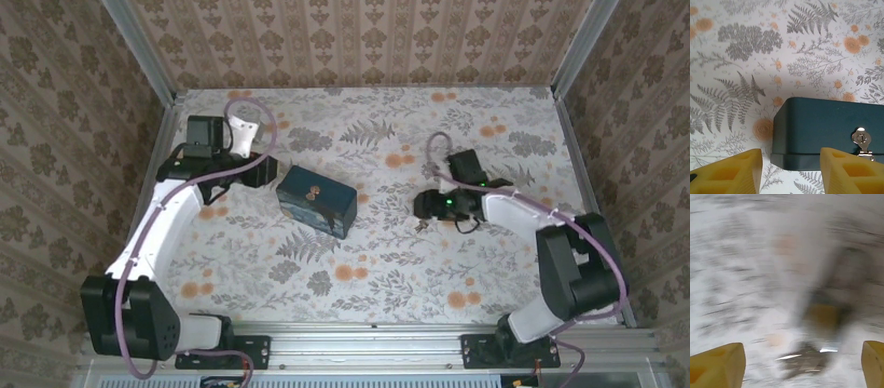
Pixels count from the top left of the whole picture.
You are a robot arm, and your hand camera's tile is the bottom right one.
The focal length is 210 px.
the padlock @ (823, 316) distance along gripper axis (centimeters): 4
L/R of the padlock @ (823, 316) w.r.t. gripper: right
